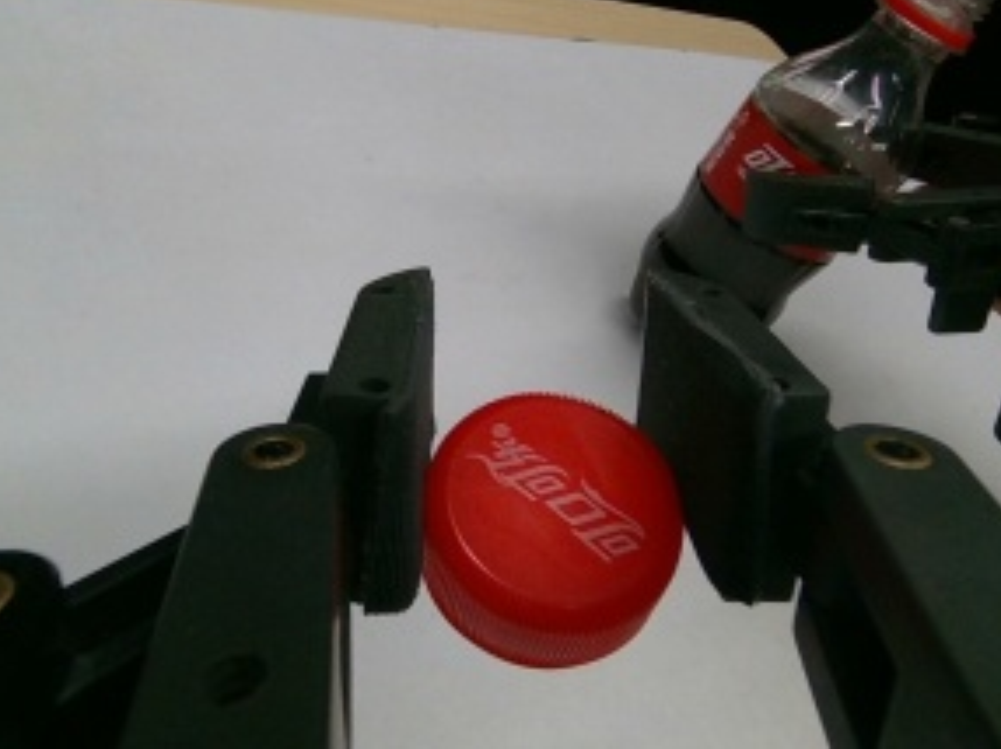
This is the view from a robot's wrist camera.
> How much is the width of the red cap?
1.2 in
